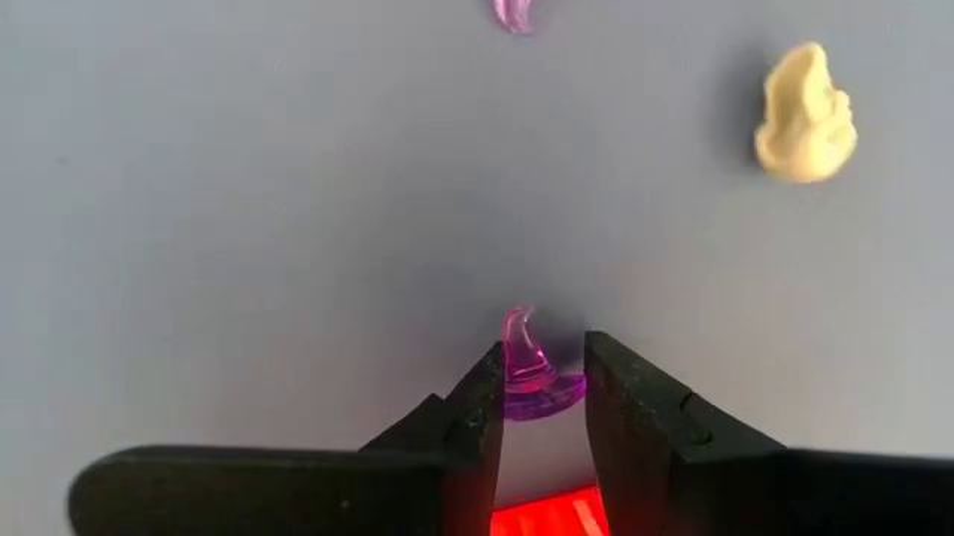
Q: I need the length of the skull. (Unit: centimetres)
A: 2.5 centimeters
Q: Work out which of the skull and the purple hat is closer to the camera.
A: the skull
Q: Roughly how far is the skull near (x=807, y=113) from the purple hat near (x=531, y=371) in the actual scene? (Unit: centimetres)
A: 7.3 centimeters
